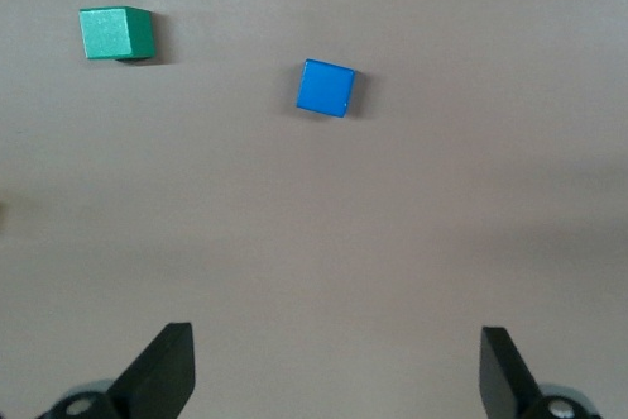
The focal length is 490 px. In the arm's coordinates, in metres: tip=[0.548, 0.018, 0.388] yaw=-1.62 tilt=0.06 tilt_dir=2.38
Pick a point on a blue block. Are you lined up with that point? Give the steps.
Blue block: pixel (325, 89)
Spot straight below the gripper: (376, 156)
Error right in the image ≈ -0.045 m
Error up in the image ≈ 0.077 m
Image right, in the arm's axes = (cos(yaw), sin(yaw)) = (cos(-1.62), sin(-1.62)) = (-0.049, -0.999)
Image up, in the arm's axes = (-sin(yaw), cos(yaw)) = (0.999, -0.049)
Move = error right * image right + error up * image up = -0.045 * (-0.049, -0.999) + 0.077 * (0.999, -0.049) = (0.079, 0.041) m
New position = tip + move = (0.548, 0.018) + (0.079, 0.041) = (0.627, 0.059) m
Distance to move = sqrt(0.079^2 + 0.041^2) = 0.089 m
Lined up (within 0.02 m)? 0.089 >= 0.02, so no
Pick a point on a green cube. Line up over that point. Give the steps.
Green cube: pixel (116, 32)
Spot straight below the gripper: (376, 156)
Error right in the image ≈ -0.256 m
Error up in the image ≈ 0.136 m
Image right, in the arm's axes = (cos(yaw), sin(yaw)) = (cos(-1.62), sin(-1.62)) = (-0.049, -0.999)
Image up, in the arm's axes = (-sin(yaw), cos(yaw)) = (0.999, -0.049)
Move = error right * image right + error up * image up = -0.256 * (-0.049, -0.999) + 0.136 * (0.999, -0.049) = (0.148, 0.249) m
New position = tip + move = (0.548, 0.018) + (0.148, 0.249) = (0.696, 0.267) m
Distance to move = sqrt(0.148^2 + 0.249^2) = 0.290 m
Lined up already (within 0.02 m)? 0.290 >= 0.02, so no
